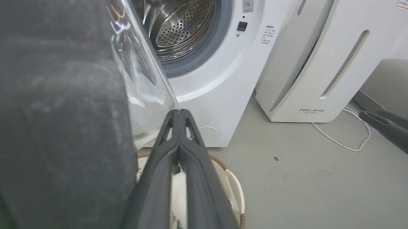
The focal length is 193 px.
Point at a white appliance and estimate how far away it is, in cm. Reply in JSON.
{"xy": [327, 46], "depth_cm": 69.9}
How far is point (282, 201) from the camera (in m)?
0.644
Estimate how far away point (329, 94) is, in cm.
86.4
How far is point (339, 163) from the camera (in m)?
0.814
